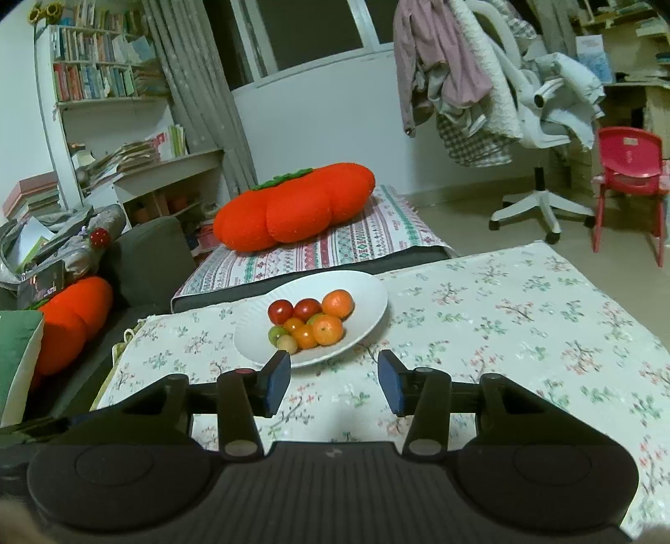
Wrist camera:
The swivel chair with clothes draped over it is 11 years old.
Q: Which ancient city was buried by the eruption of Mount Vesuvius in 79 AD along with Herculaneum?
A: Pompeii was buried by that eruption.
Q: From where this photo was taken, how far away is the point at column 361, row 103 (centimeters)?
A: 165.4 centimeters
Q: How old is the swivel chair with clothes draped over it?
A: 11 years old
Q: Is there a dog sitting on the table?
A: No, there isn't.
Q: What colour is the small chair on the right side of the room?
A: The small chair is red.
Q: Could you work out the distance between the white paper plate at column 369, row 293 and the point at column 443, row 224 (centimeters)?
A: 126.4 centimeters
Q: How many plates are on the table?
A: There is one plate on the table.
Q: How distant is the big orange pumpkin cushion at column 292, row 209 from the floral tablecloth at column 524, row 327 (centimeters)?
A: 40.8 centimeters
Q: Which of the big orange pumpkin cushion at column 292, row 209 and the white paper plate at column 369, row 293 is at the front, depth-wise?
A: The white paper plate
